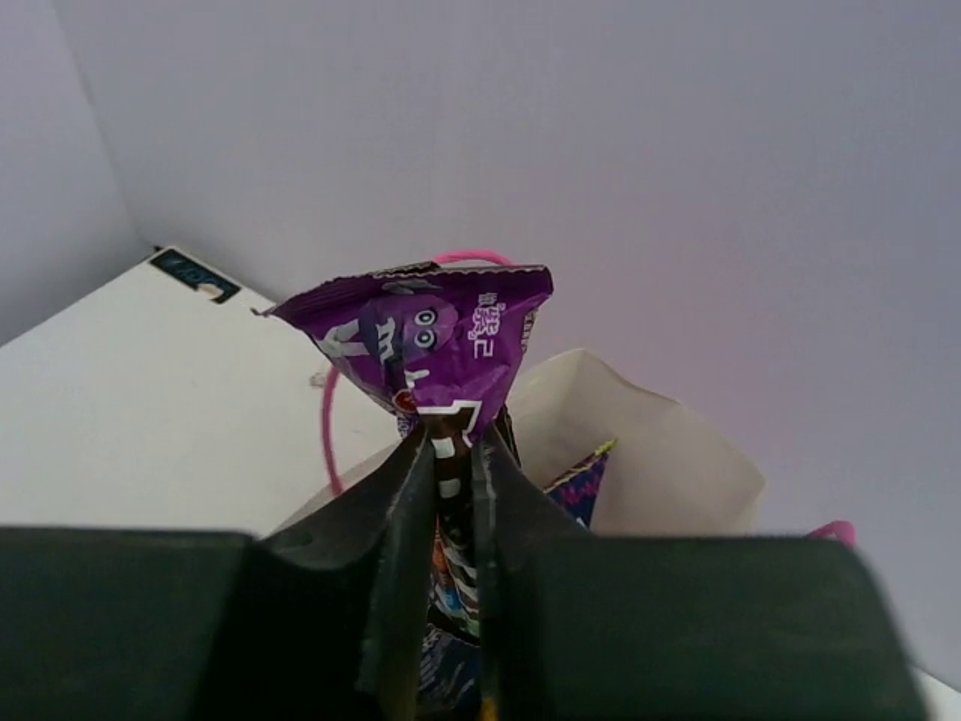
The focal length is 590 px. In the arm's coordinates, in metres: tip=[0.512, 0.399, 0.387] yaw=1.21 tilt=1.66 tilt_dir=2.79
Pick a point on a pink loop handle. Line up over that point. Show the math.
Pink loop handle: pixel (455, 256)
Where the gripper would land: (456, 434)
Gap right in the image ≈ 0.007 m
Gap up in the image ≈ 0.309 m
Image right, in the arm's axes = (cos(yaw), sin(yaw)) = (cos(1.21), sin(1.21)) = (0.353, 0.936)
Image up, in the arm's axes = (-sin(yaw), cos(yaw)) = (-0.936, 0.353)
Move = gap right × image right + gap up × image up = 0.007 × (0.353, 0.936) + 0.309 × (-0.936, 0.353) = (-0.287, 0.116) m
Target = tip + move = (0.512, 0.399) + (-0.287, 0.116) = (0.225, 0.515) m
Length of the move = √((-0.287)² + 0.116²) = 0.310 m
Lined up before moving (within 0.02 m)? 0.310 ≥ 0.02, so no
